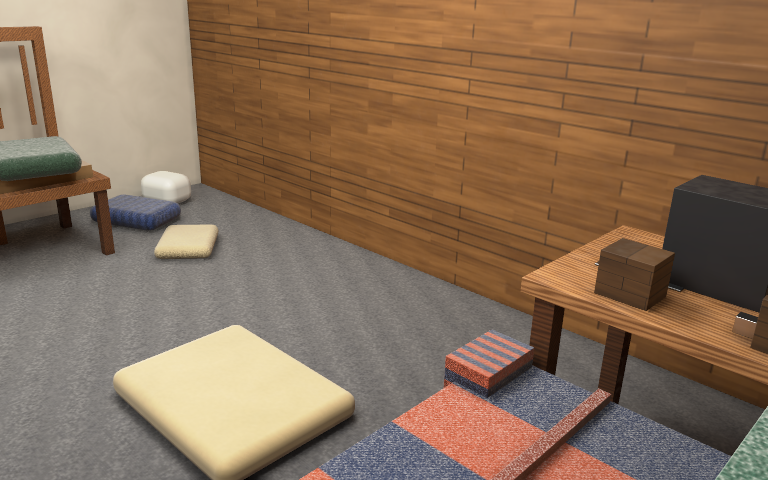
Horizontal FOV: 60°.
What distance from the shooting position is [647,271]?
5.956 ft

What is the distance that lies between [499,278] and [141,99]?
10.363 ft

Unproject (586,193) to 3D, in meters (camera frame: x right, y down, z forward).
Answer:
(0.969, -0.223, 3.153)

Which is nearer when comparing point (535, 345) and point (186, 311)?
point (535, 345)

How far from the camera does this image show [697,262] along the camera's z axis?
1.94 meters

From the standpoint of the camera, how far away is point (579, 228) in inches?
126.99

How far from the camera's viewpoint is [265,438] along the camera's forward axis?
7.788 feet

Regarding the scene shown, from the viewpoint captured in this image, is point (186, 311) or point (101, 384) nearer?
point (101, 384)

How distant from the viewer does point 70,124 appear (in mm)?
4739

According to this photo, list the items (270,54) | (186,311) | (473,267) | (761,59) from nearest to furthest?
(761,59) < (186,311) < (473,267) < (270,54)

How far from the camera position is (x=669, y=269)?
1893 millimetres

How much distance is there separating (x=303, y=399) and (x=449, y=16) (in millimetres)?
2098

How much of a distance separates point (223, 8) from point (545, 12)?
2672mm

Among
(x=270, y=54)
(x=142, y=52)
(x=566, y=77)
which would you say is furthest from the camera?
(x=142, y=52)

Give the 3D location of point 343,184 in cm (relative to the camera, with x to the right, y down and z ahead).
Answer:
(-26.9, -36.8, 436.8)

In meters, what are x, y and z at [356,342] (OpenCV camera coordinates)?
(-0.136, 0.505, 3.247)

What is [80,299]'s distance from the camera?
3.59 metres

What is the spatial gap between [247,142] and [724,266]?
3.81 metres

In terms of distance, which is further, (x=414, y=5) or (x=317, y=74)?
(x=317, y=74)

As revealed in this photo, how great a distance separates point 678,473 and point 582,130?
6.010 ft

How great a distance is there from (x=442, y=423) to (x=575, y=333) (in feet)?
5.92

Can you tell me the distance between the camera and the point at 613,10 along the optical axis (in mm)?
2849

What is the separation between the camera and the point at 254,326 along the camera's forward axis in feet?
11.05
